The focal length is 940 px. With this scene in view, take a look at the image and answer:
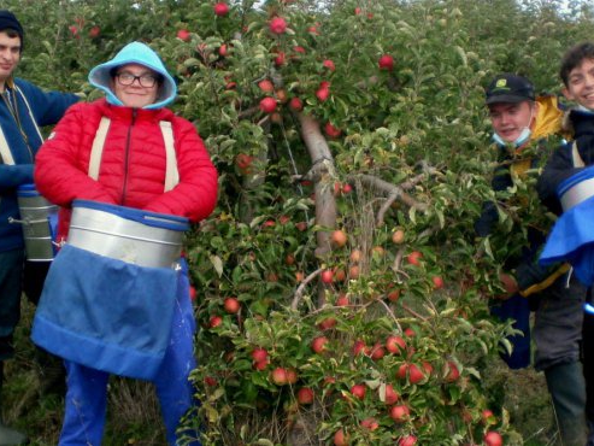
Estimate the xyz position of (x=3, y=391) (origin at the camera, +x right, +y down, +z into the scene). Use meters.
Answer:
(-1.36, 0.78, 4.29)

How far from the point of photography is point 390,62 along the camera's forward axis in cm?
383

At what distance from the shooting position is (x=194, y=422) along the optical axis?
3215 millimetres

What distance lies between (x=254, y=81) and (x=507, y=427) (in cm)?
162

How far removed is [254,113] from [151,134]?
27.5 inches

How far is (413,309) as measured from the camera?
3587 mm

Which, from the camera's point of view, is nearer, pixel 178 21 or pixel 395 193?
pixel 395 193

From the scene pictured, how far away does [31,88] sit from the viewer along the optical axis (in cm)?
394

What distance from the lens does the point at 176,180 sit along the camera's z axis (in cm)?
326

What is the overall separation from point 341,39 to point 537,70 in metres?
1.51

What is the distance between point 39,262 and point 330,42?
57.6 inches

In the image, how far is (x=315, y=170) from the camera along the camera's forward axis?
3706mm

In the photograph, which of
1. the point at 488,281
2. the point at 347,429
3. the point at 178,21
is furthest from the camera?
the point at 178,21

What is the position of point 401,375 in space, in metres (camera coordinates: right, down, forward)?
(0.33, 0.48, 3.01)

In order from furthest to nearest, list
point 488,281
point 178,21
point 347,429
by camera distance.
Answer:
point 178,21, point 488,281, point 347,429

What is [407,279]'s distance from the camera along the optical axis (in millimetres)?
3277

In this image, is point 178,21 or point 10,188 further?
point 178,21

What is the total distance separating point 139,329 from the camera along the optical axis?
3012 mm

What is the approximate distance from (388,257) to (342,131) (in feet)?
2.38

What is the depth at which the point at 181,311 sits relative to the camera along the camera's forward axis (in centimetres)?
319

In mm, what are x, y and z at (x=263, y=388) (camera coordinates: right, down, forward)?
(-116, 571, 3243)

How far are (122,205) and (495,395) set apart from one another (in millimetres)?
1695

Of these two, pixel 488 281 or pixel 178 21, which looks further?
pixel 178 21
